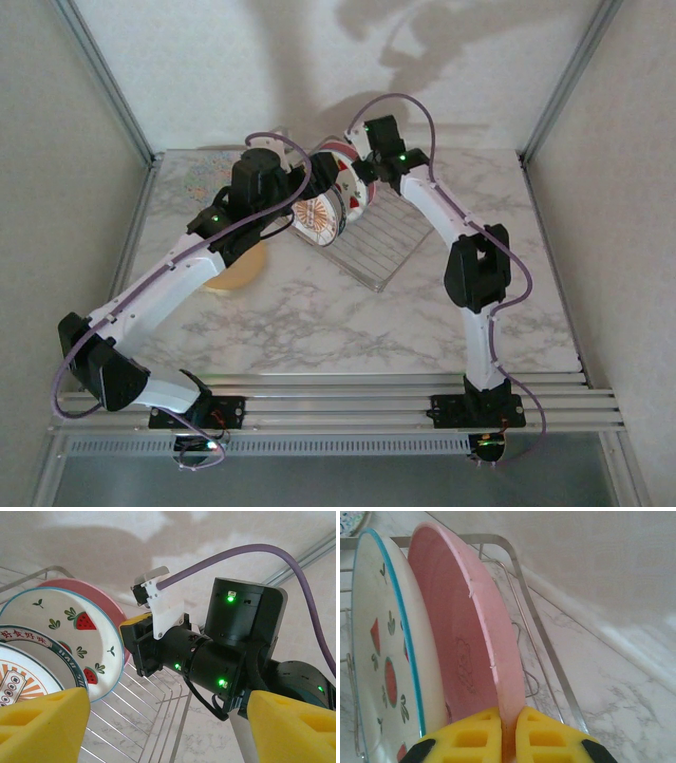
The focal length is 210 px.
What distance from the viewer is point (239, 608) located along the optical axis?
188 millimetres

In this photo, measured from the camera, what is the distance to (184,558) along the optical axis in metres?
0.54

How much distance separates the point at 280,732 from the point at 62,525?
18.97 inches

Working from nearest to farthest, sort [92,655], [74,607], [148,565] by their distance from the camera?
[74,607] → [92,655] → [148,565]

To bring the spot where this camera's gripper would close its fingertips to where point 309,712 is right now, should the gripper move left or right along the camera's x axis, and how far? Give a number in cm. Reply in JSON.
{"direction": "right", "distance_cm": 4.8}

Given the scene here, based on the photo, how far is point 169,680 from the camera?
1.992 ft

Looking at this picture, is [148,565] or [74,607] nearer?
[74,607]

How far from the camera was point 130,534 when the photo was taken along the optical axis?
1.472 ft

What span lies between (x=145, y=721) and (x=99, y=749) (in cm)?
12.3

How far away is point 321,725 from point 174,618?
7.94 inches

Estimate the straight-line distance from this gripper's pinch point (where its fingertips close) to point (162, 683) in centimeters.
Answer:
49.7

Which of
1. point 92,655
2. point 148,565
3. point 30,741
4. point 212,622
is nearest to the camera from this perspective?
point 30,741

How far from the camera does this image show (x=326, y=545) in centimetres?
59.5

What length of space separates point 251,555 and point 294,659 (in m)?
0.34

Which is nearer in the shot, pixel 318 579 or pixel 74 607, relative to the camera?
pixel 74 607

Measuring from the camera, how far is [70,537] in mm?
424

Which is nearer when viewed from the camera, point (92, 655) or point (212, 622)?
point (212, 622)

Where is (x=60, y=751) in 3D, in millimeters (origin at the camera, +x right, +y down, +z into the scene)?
(-38, 41, 72)

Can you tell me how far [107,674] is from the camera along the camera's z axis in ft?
1.12

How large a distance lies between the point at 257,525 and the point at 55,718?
58.6 centimetres

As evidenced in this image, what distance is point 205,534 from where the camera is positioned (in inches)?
19.24

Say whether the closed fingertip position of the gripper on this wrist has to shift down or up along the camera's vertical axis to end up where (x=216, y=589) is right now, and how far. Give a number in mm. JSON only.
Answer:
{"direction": "up", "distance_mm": 74}

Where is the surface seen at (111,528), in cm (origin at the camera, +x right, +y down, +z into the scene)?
(-11.7, -22.4, 42.6)

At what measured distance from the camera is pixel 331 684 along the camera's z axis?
0.20m

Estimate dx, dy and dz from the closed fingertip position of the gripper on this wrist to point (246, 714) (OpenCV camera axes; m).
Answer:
(0.072, 0.043, 0.093)

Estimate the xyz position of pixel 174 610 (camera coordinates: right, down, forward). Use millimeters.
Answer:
(8, -32, 253)

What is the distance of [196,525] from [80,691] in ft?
1.56
